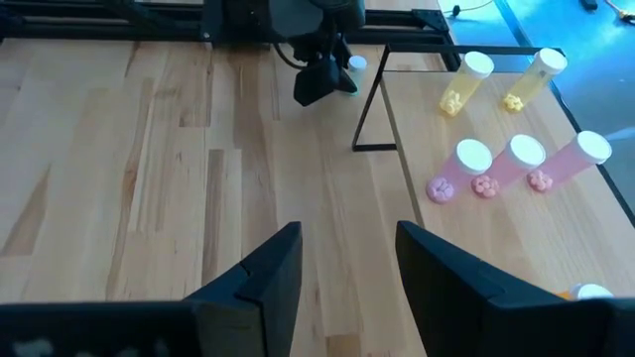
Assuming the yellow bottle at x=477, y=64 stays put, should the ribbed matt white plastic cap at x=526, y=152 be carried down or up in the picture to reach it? Up.
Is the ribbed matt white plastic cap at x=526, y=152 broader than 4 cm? No.
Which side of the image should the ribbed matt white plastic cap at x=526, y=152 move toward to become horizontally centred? Left.
